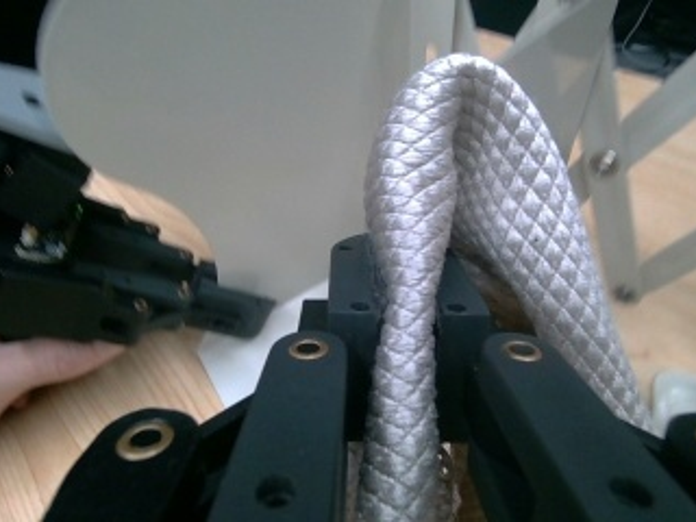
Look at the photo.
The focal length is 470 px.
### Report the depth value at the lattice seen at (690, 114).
13.2 centimeters

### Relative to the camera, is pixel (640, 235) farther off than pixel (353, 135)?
Yes

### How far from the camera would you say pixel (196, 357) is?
24.4 centimeters

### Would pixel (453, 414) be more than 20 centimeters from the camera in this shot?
No

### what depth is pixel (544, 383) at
6.4 centimeters

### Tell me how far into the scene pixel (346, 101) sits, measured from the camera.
19.9 centimeters

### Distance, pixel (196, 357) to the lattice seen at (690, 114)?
22.7 centimeters

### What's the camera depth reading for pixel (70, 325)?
19.0 centimeters

